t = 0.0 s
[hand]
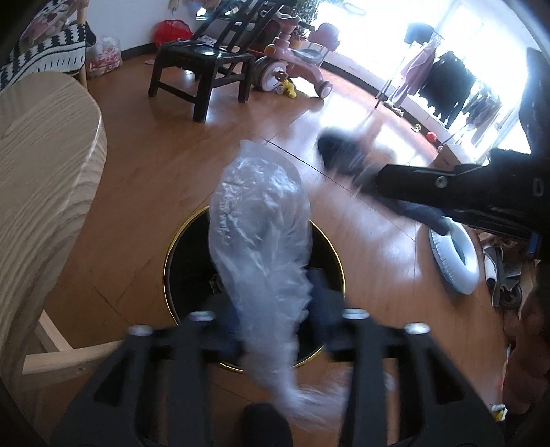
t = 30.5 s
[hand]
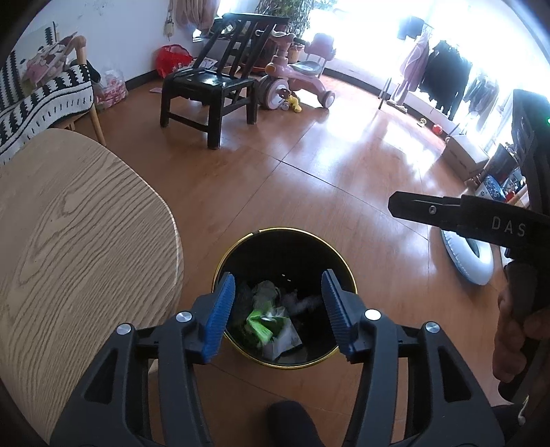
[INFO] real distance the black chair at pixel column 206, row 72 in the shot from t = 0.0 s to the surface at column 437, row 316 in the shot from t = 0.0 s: 1395 mm
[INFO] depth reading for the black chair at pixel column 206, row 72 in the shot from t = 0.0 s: 632 mm
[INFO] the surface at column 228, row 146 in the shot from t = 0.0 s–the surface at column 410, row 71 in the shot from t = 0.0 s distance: 2015 mm
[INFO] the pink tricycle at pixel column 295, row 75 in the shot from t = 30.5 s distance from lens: 1118 mm
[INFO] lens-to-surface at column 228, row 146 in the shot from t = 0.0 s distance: 751 mm
